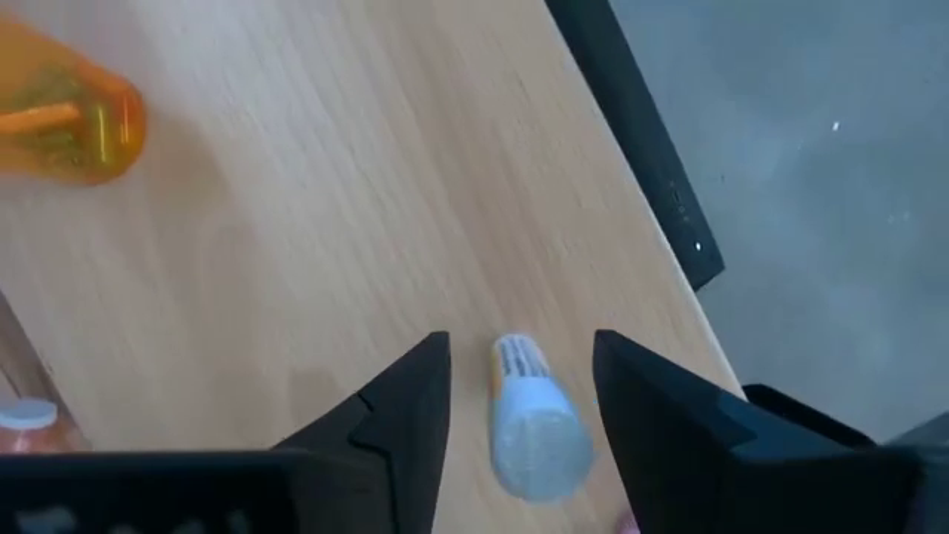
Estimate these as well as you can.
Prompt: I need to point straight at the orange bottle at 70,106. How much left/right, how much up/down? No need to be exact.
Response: Shift 0.12 metres to the left and 0.05 metres up.

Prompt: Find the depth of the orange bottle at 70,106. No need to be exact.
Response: 0.13 metres.

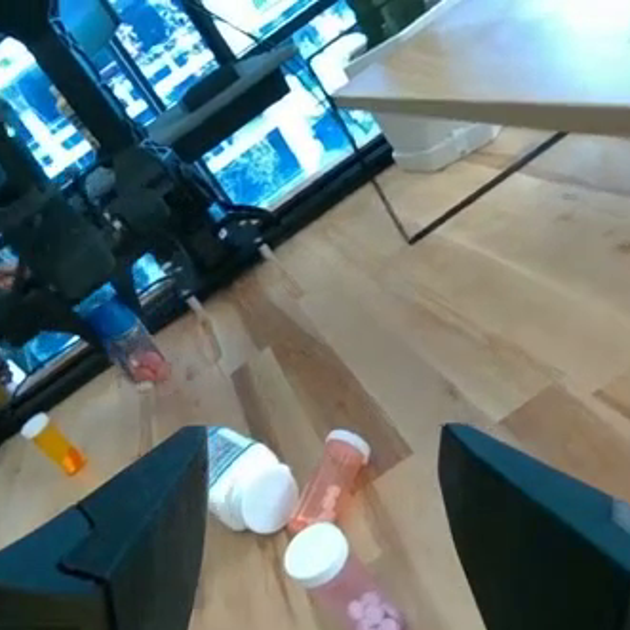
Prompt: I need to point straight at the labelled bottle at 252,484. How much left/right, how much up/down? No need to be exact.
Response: Shift 0.02 metres to the left and 0.14 metres down.

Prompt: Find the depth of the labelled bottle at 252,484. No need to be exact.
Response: 0.35 metres.

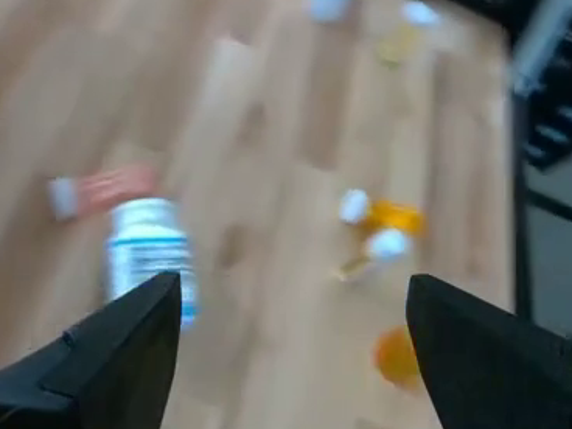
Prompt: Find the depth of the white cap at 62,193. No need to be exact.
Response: 0.34 metres.

